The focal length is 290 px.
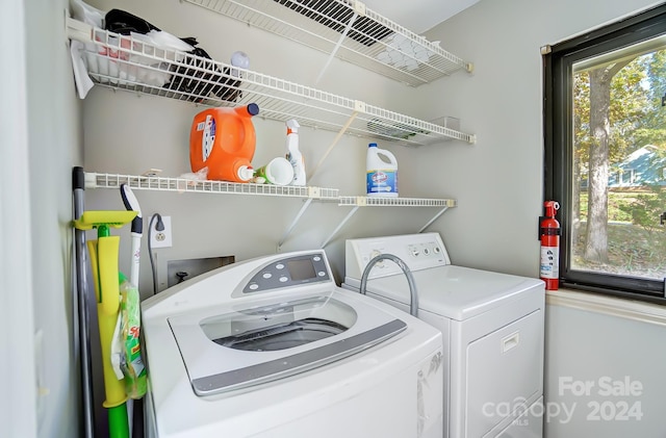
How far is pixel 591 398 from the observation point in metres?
1.60

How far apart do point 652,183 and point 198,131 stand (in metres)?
2.28

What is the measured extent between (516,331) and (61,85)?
6.66 ft

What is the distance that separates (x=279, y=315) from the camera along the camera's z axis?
1312 millimetres

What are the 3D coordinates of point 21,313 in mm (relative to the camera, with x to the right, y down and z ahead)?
(-428, 130, 395)

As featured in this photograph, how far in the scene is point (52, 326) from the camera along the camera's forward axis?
0.62 meters

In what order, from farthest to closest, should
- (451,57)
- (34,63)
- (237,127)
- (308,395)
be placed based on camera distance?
(451,57) > (237,127) > (308,395) > (34,63)

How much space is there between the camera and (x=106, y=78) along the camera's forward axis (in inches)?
48.3

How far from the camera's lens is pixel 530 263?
1.83 meters

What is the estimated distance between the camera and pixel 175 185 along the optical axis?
1172mm

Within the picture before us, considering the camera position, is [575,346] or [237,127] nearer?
[237,127]

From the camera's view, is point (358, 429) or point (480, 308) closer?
point (358, 429)

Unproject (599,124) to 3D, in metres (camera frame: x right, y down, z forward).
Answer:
(1.54, -0.55, 1.66)

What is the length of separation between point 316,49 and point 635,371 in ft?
8.48

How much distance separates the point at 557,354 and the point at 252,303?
1787 millimetres

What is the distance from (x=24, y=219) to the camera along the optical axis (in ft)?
1.31

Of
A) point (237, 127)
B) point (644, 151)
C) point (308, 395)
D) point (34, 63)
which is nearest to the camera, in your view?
point (34, 63)

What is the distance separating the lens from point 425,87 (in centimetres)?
243

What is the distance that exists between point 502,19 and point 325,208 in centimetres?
174

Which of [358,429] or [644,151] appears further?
[644,151]

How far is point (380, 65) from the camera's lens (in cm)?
221

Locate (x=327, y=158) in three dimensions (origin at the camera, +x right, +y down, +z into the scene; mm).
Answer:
(-40, -426, 2031)

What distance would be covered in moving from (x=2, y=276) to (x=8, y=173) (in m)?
0.14
